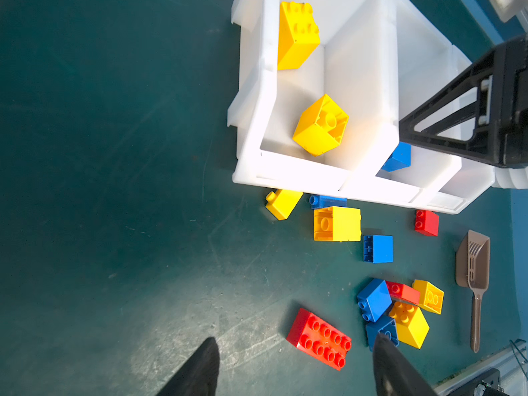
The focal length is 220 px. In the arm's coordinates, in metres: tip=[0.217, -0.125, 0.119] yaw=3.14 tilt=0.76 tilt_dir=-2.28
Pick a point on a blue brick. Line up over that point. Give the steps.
Blue brick: pixel (326, 201)
Spot straight below the gripper: (223, 287)
Error right in the image ≈ 0.099 m
Error up in the image ≈ 0.071 m
Image right, in the arm's axes = (cos(yaw), sin(yaw)) = (cos(3.14), sin(3.14)) = (-1.000, 0.002)
Image up, in the arm's axes = (-sin(yaw), cos(yaw)) = (-0.002, -1.000)
Move = error right × image right + error up × image up = 0.099 × (-1.000, 0.002) + 0.071 × (-0.002, -1.000) = (-0.099, -0.071) m
Goal = tip + move = (0.217, -0.125) + (-0.099, -0.071) = (0.118, -0.196) m
Length of the move = √((-0.099)² + (-0.071)²) = 0.122 m
Lined up before the move (within 0.02 m)? 0.122 ≥ 0.02, so no
